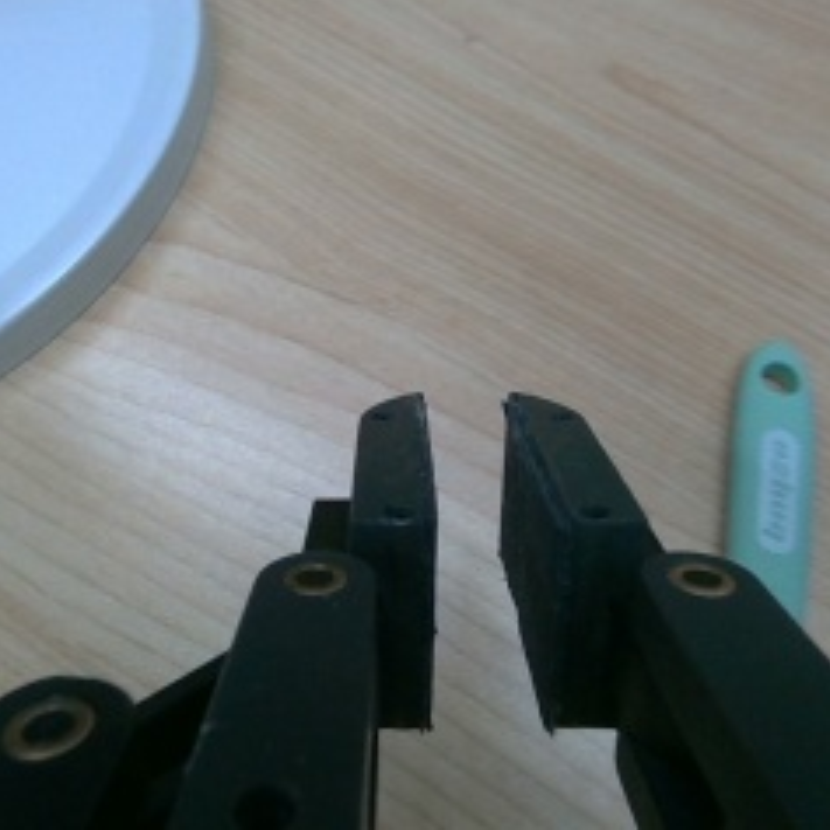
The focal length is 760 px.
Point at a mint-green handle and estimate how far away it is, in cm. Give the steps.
Location: (772, 488)
Edges: (732, 477), (812, 482)
Apparent size = √((812 − 732)² + (482 − 477)²) = 80 px
Real size ≈ 1.5 cm
Distance = focal length × real size ÷ apparent size = 760 × 1.5 ÷ 80 = 14.2 cm
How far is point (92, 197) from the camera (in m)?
0.164
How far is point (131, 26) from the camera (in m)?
0.185
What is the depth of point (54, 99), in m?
0.176
